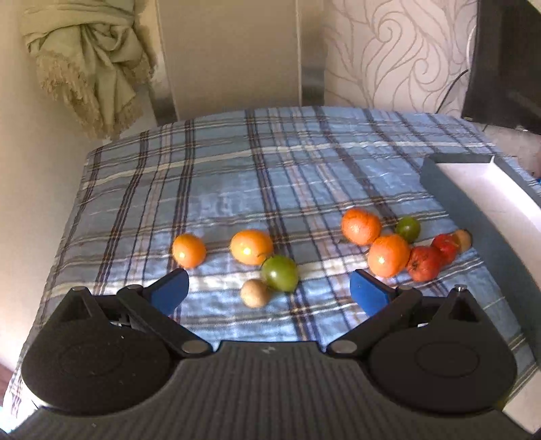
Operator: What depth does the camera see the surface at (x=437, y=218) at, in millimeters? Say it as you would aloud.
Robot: Two hundred fifty-five millimetres
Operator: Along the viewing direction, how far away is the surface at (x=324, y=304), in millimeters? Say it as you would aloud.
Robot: One hundred ninety-three millimetres
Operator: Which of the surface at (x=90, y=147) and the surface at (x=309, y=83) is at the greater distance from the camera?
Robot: The surface at (x=309, y=83)
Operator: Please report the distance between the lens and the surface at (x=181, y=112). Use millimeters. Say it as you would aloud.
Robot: Five hundred twenty-four millimetres
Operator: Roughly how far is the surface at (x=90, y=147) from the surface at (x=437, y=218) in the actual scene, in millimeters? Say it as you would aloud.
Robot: Six hundred thirteen millimetres
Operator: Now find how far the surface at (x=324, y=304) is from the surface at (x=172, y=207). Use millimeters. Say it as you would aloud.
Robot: Two hundred eleven millimetres
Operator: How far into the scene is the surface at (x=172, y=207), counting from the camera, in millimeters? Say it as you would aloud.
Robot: Two hundred ninety-six millimetres
